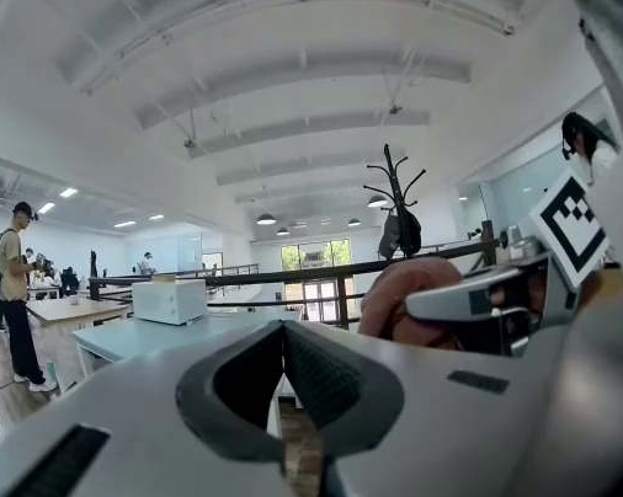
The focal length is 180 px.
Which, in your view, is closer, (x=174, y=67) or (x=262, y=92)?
(x=174, y=67)

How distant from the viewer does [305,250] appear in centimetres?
635.4

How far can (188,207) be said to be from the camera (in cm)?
367.4

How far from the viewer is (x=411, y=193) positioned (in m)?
5.344

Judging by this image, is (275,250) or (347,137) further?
(275,250)

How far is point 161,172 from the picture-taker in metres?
2.749

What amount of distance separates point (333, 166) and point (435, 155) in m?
2.824

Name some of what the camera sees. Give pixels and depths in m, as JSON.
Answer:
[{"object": "table", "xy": [152, 337], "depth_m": 0.690}]

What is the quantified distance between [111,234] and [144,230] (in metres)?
1.076

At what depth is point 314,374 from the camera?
86mm

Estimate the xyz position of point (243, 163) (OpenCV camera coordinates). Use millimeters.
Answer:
(-1760, -2257, 4325)

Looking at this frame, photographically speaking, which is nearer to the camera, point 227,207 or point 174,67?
point 174,67

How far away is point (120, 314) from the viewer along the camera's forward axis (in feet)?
3.751

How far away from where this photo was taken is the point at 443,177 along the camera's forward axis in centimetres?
424.2

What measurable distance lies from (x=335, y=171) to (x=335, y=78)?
301.8 centimetres

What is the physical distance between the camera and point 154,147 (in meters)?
2.440

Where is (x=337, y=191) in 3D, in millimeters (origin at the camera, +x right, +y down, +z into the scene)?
(907, -1874, 5985)

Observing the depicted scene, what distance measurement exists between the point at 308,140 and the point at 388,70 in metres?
2.226
